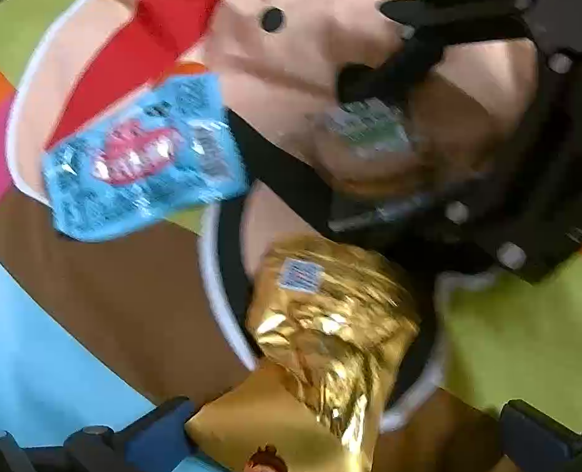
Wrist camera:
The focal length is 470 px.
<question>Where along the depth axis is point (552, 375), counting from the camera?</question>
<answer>roughly 138 mm</answer>
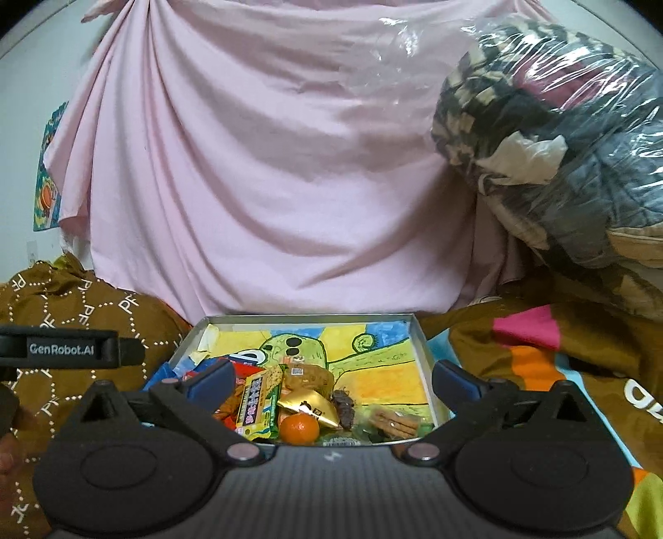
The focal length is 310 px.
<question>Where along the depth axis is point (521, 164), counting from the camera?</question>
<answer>roughly 289 mm</answer>
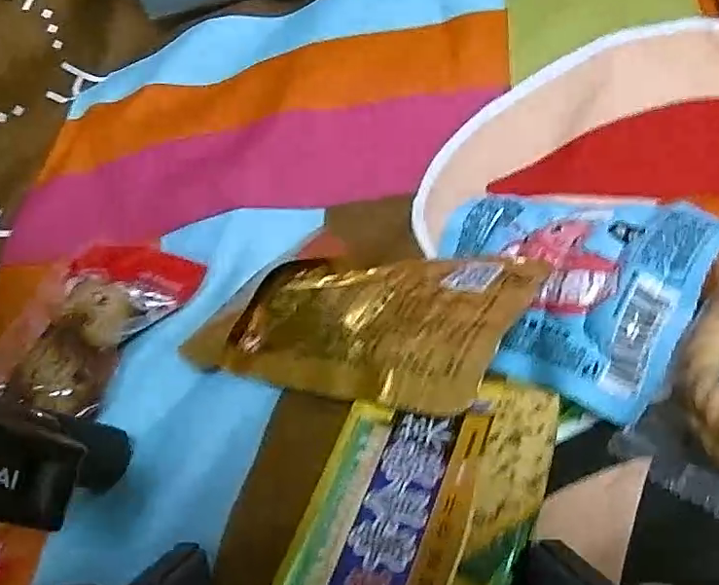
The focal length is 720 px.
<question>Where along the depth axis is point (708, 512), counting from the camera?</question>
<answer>roughly 145 mm</answer>
